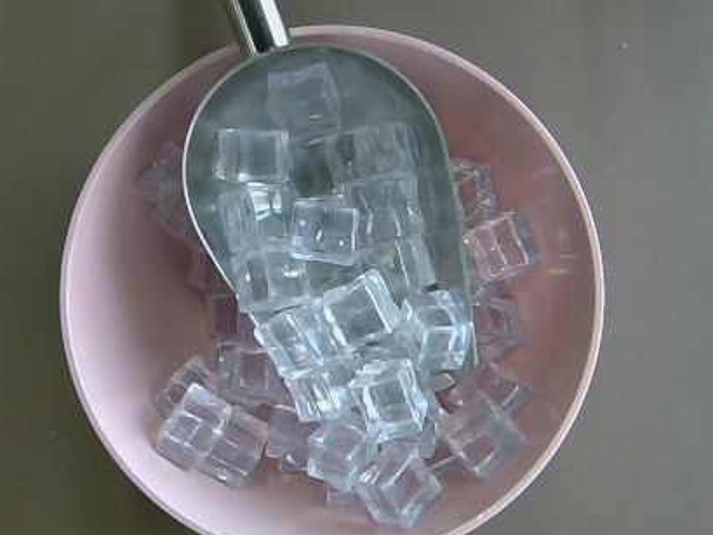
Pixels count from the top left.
The estimated depth of the spot at (637, 433) from the camera is 39.0 cm.
Of the spot at (206, 476) and the spot at (675, 414), the camera is closer to the spot at (206, 476).
Out of the spot at (73, 99) and the spot at (386, 91), the one further from the camera is the spot at (73, 99).
Measured from the camera, the spot at (672, 351) is 39.3 cm away.
